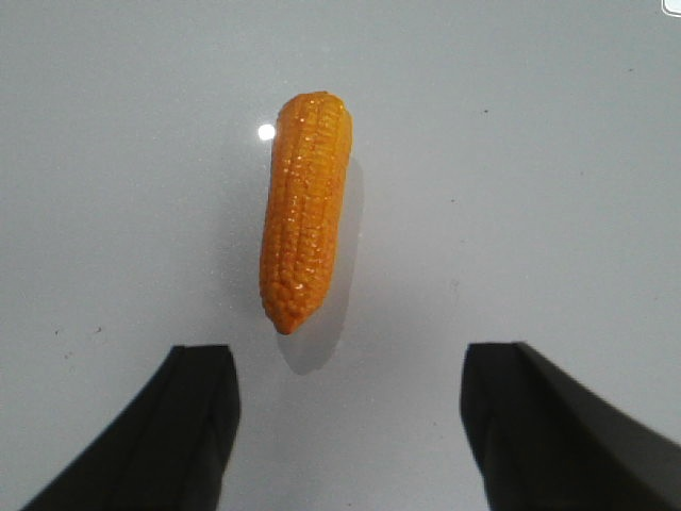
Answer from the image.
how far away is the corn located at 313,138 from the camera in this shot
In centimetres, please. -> Looks like 28 centimetres.
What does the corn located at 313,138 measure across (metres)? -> About 0.04 metres across.
